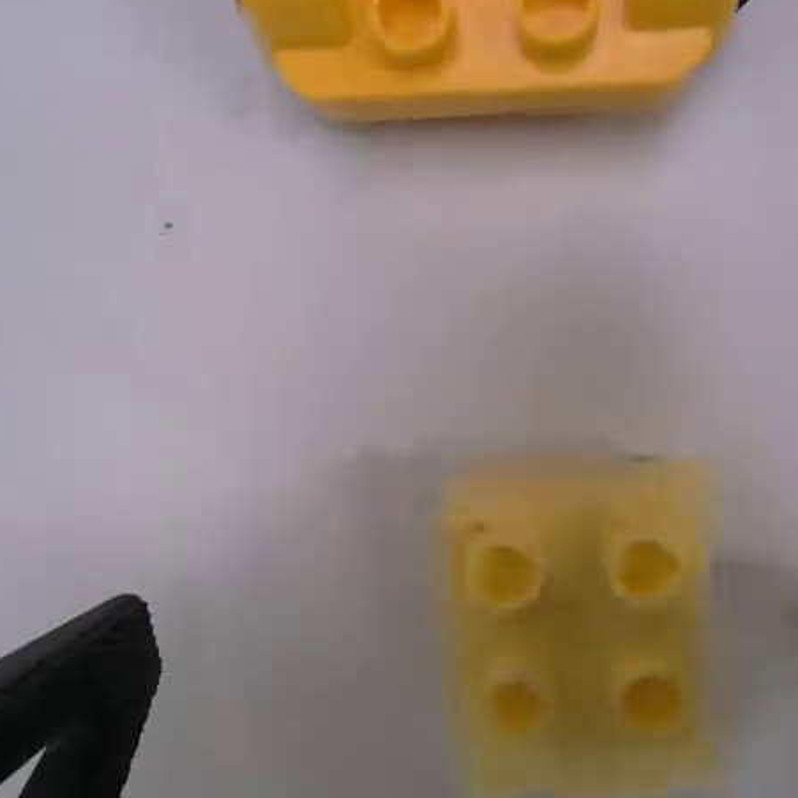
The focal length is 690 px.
- In this image, how far are the gripper's fingertips from the yellow block at 376,34?
a. 77 millimetres b. 38 millimetres c. 156 millimetres d. 316 millimetres
- a.
